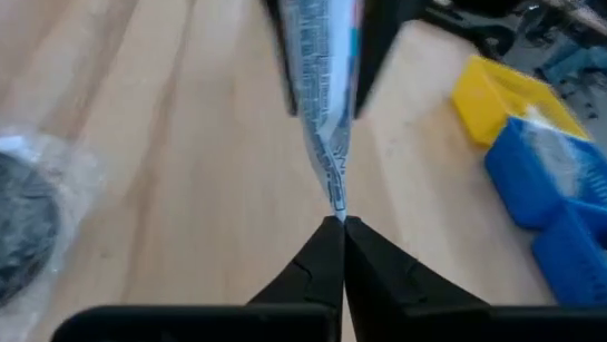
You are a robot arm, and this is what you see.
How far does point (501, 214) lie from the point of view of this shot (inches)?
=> Roughly 14.3 in.
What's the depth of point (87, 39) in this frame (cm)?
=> Roughly 27.4 cm.
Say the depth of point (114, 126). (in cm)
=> Roughly 23.6 cm.
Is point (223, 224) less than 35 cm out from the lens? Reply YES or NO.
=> YES.
